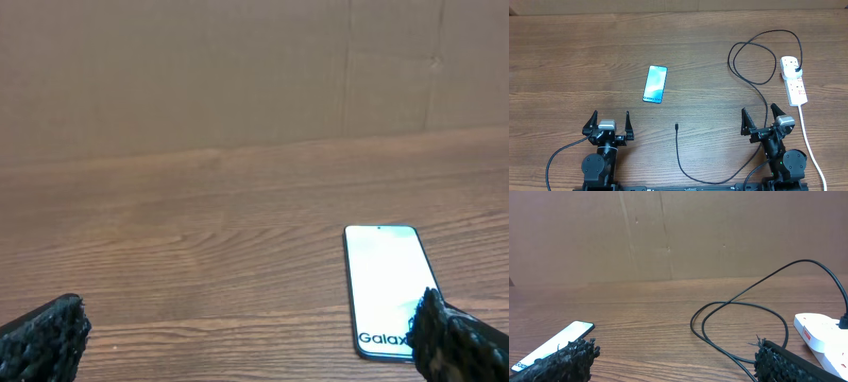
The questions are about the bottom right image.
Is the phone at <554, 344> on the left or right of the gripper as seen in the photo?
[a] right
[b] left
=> [b]
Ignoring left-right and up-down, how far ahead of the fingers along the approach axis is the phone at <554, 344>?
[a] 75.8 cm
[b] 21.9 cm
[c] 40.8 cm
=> [b]
